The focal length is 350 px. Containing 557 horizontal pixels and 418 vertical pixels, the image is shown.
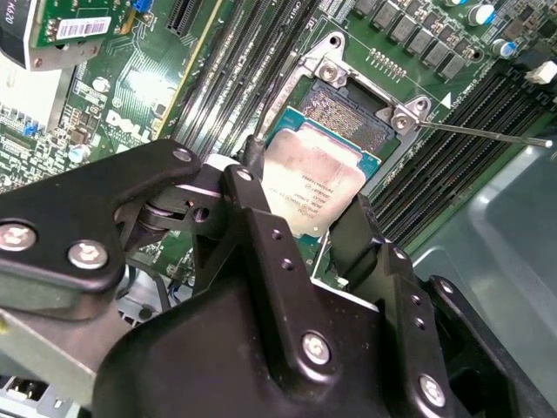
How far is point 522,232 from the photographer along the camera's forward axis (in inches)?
6.61

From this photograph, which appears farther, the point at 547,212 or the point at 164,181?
the point at 547,212

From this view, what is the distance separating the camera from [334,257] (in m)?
0.149

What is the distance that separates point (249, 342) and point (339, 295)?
3.5 centimetres

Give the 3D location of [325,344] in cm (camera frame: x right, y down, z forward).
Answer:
(0.9, 2.6, 6.5)

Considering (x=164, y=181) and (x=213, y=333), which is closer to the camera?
(x=213, y=333)

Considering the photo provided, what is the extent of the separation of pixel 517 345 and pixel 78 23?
21.3 centimetres

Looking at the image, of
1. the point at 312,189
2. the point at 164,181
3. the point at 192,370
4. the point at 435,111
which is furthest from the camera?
the point at 435,111

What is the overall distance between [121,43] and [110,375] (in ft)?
0.560

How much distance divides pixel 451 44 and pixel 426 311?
0.135m

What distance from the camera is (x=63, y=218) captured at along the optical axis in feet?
0.220

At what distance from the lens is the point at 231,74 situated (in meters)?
0.175

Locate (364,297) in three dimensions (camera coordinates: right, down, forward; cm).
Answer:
(2.8, 3.0, 11.2)

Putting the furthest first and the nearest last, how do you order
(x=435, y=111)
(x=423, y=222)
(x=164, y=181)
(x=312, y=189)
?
1. (x=423, y=222)
2. (x=435, y=111)
3. (x=312, y=189)
4. (x=164, y=181)

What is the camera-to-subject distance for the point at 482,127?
7.17 inches

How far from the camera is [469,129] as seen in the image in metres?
0.173

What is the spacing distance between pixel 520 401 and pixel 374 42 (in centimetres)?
15.3

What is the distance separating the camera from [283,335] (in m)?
0.063

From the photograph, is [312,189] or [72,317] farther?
[312,189]

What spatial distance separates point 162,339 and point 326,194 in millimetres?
105

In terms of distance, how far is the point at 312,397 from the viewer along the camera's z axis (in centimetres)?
6.0

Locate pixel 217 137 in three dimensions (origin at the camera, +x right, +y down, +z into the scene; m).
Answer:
(-0.034, -0.039, 0.193)

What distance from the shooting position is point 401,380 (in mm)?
69
